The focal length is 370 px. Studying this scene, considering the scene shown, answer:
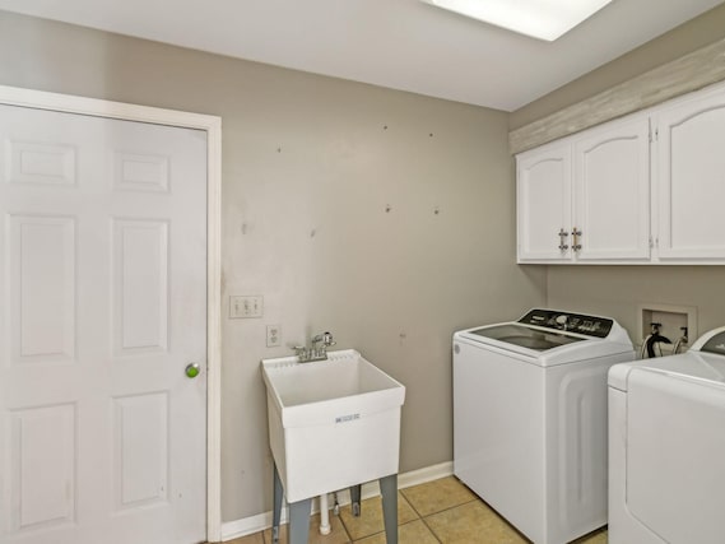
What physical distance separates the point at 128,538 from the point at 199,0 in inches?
90.2

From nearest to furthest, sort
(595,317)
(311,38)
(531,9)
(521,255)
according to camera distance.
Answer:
(531,9) < (311,38) < (595,317) < (521,255)

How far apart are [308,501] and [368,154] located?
5.54ft

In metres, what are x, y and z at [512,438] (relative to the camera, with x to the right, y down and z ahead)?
(0.74, 0.82, 1.81)

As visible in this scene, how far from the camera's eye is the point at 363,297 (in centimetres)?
208

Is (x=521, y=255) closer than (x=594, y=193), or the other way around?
(x=594, y=193)

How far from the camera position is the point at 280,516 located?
1.84 metres

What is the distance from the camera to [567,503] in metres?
1.69

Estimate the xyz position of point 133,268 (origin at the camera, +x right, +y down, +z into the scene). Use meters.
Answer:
(-1.02, -0.02, 1.66)

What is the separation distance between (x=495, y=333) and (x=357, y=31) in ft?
5.56

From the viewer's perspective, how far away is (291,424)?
1.34 meters

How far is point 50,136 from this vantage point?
1531 millimetres

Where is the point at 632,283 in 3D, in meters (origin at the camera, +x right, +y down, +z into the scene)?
(1.49, 0.06, 2.01)

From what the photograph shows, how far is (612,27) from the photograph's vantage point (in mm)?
1578

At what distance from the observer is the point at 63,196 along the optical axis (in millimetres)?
1548

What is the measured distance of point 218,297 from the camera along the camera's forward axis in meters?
1.77

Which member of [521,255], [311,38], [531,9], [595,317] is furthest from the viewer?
[521,255]

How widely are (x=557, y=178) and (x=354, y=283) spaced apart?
1321 millimetres

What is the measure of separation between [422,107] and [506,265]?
1148 millimetres

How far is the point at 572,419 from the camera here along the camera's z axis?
1.69m

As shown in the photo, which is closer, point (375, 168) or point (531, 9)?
point (531, 9)

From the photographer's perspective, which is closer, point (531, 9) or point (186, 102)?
point (531, 9)

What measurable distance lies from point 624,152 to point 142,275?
7.66 ft
